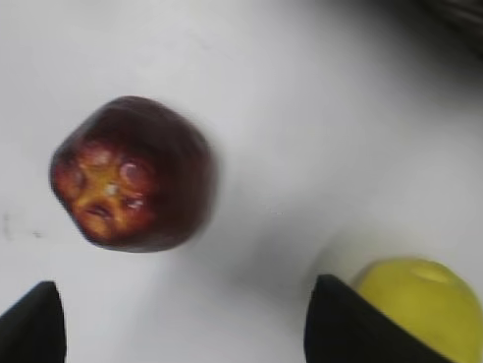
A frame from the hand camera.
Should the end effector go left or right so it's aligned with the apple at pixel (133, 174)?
Left.
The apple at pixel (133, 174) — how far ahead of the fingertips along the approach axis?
Around 78mm.
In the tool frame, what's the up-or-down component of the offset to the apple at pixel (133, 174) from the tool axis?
Up by 11mm.
